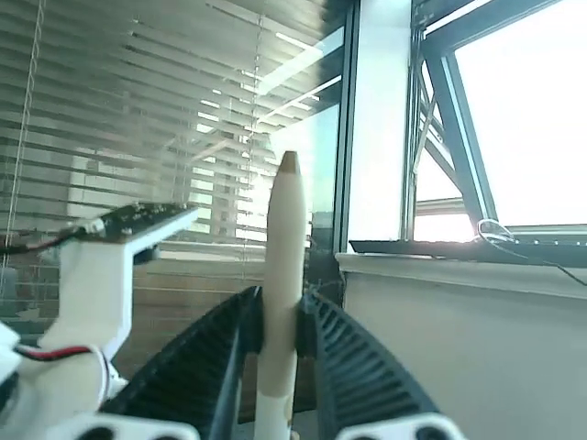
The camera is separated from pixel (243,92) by 705 millimetres.
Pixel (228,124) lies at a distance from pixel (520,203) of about 592 millimetres.
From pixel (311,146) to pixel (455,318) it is 399 millimetres.
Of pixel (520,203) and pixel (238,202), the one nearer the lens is pixel (238,202).
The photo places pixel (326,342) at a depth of 104 millimetres.
